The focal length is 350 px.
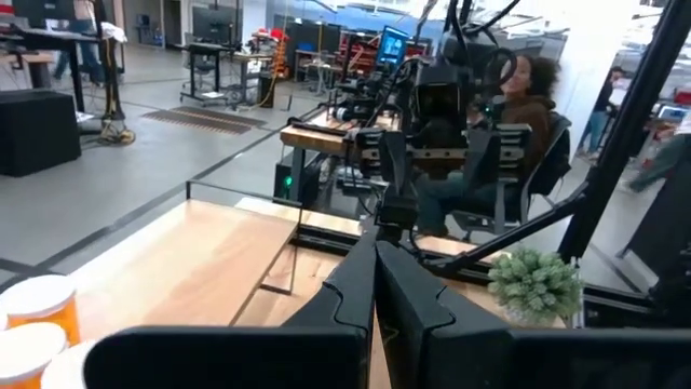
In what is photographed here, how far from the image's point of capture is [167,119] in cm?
473.1

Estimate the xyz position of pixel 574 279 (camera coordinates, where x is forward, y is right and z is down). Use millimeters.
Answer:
(596, 391, 141)

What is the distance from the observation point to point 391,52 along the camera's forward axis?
2881mm

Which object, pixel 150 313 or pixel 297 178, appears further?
pixel 297 178

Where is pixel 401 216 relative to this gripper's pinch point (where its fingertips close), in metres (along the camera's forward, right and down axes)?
(0.625, 0.102, 0.021)

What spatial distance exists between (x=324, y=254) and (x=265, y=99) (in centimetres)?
515.8

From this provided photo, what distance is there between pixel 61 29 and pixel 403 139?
178.53 inches

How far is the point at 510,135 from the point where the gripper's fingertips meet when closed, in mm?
328

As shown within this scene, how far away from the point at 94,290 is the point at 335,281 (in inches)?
16.16

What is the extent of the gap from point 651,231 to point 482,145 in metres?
3.274

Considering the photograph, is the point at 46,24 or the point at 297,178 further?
the point at 46,24

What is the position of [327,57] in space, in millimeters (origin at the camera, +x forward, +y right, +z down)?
(4934, -283, -1971)

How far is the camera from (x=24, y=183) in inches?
101.73

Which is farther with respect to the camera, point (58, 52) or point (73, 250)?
point (58, 52)

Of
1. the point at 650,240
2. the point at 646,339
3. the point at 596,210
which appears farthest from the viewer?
the point at 650,240

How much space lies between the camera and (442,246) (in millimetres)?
851

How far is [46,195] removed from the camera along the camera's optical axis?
8.132ft

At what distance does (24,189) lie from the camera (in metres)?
2.503

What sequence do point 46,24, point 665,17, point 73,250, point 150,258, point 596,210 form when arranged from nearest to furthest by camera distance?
point 150,258, point 665,17, point 596,210, point 73,250, point 46,24

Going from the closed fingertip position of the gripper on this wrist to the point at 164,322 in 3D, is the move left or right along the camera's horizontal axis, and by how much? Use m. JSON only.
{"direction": "left", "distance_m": 0.193}

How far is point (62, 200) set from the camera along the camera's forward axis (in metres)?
2.452

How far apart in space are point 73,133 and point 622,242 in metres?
4.998

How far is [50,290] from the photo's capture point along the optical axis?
0.903 ft

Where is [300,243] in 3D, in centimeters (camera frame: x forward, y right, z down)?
(79.7, -10.7, 10.5)

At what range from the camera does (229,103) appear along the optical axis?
18.309 ft

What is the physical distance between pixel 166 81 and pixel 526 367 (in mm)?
6755

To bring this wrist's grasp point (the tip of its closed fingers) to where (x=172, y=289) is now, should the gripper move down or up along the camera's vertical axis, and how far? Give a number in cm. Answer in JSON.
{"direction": "down", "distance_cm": 8.5}
